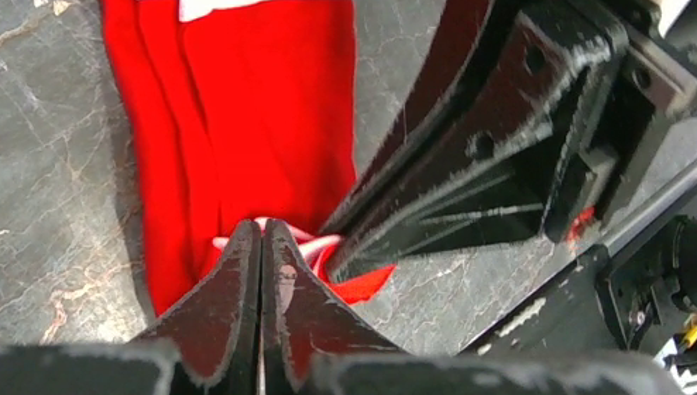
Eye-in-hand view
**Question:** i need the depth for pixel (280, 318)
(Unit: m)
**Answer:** Depth: 0.088 metres.

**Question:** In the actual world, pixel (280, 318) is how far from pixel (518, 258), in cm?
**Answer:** Close to 29.6 centimetres.

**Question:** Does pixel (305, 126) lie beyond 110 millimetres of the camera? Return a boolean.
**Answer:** true

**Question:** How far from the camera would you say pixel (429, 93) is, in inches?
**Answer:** 7.9 inches, roughly.

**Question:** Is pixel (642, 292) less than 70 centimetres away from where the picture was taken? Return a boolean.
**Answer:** true

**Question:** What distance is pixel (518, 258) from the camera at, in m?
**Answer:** The camera is 0.365 metres from pixel (518, 258).

